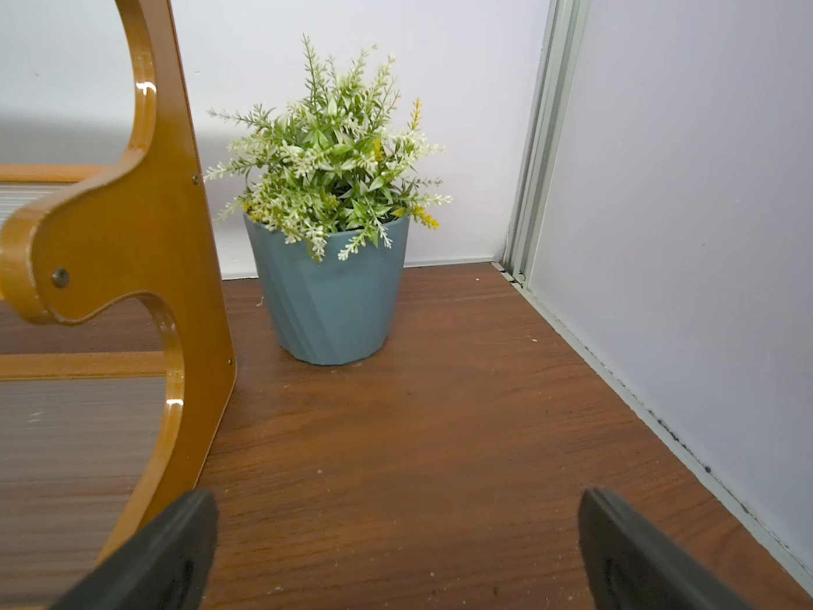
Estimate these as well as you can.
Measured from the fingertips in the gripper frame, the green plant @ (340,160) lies 3 centimetres to the left, 4 centimetres up and 21 centimetres forward.
